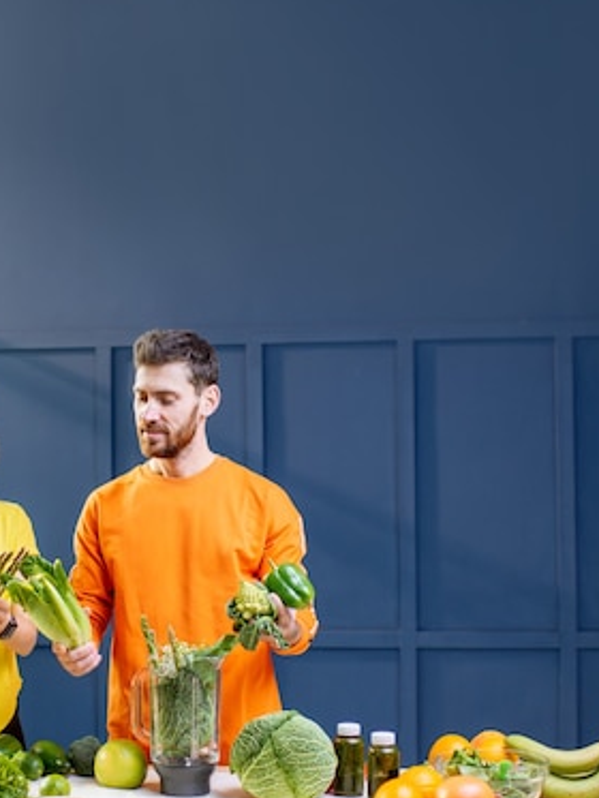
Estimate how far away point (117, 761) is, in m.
2.81
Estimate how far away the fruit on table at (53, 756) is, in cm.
290.0
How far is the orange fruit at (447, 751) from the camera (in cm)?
272.7
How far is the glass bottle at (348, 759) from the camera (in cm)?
277.9
